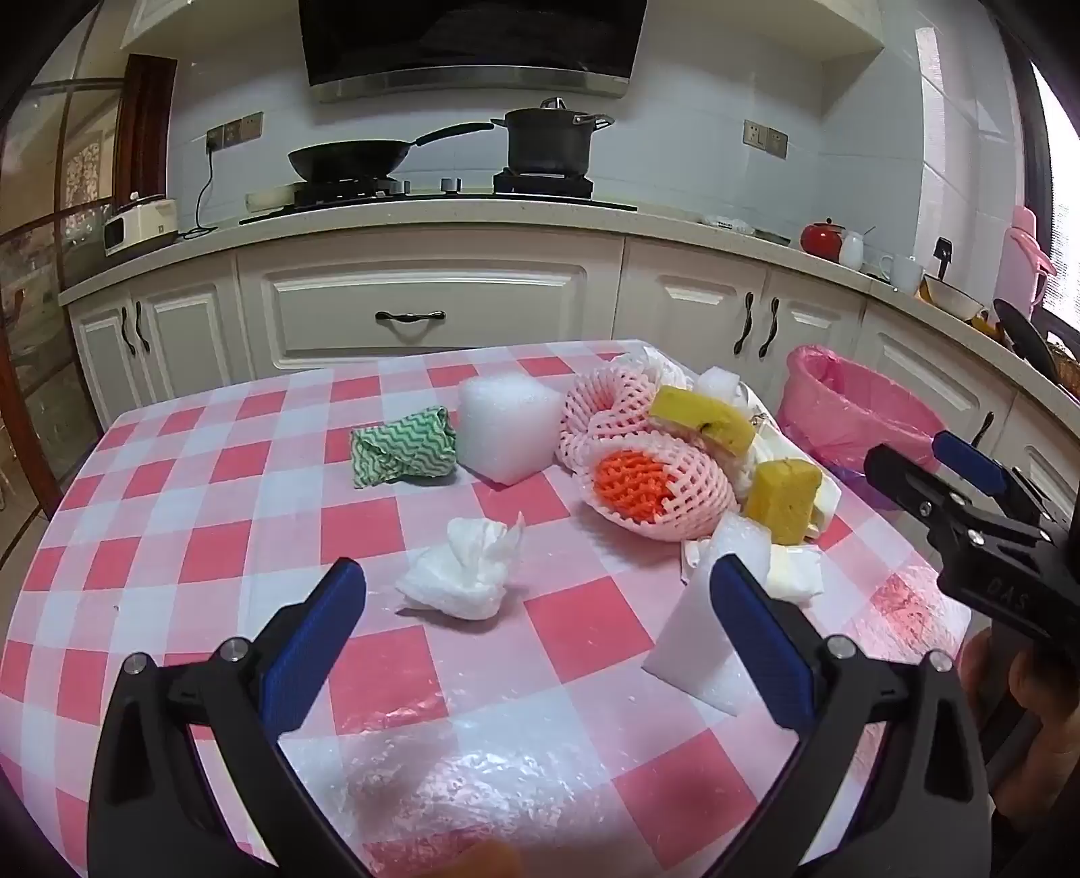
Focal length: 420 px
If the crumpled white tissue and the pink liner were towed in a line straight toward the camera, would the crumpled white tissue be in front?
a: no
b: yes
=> b
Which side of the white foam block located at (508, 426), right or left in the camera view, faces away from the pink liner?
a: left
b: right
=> a
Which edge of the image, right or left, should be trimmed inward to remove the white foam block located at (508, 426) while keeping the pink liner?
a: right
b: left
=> b
